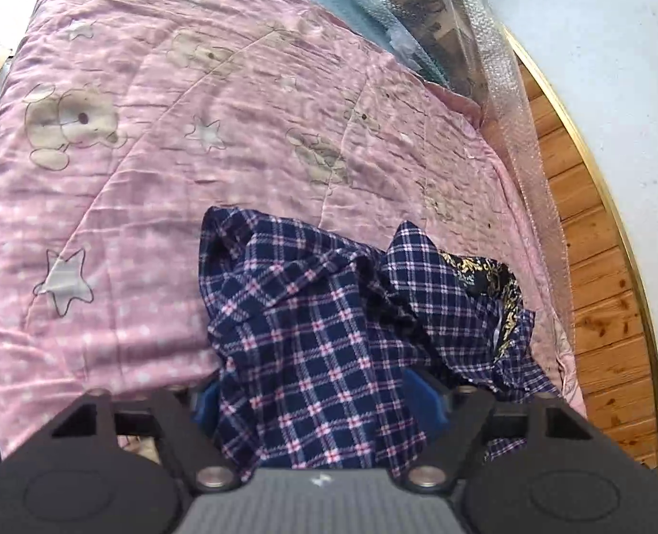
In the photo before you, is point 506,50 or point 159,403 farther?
point 506,50

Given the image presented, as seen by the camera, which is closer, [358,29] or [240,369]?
[240,369]

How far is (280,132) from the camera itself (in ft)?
0.79

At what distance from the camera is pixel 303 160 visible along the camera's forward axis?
24.6cm

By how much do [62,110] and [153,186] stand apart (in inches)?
2.71

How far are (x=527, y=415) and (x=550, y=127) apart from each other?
2.414 feet

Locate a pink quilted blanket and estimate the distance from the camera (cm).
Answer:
(138, 231), 14.2 cm

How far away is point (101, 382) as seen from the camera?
0.356 feet

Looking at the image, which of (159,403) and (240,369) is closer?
(159,403)

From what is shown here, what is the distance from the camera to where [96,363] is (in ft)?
0.36

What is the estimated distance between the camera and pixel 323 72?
0.33 meters

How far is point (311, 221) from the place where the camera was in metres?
0.23

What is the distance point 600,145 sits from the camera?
539 millimetres

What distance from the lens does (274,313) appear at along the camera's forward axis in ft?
0.48

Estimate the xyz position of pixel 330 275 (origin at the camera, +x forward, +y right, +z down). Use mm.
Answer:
(161, 1, 4)

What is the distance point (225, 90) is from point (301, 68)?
0.394 ft

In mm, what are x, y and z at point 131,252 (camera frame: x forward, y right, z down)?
(136, -84, -7)

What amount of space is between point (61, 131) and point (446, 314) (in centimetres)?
21.5
